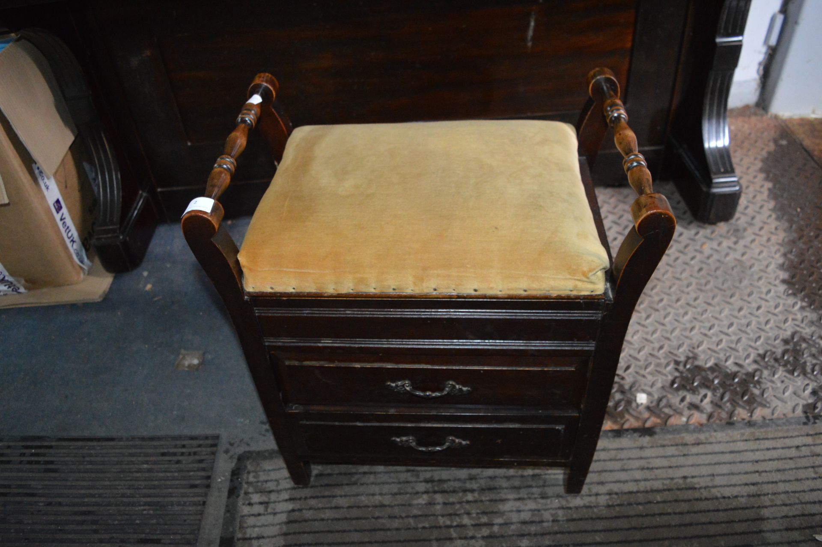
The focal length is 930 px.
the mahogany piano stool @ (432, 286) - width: 0.575 m
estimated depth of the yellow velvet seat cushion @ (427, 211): 1.215 m
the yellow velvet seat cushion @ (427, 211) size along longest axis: 0.440 m
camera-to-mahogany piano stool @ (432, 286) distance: 1.153 m
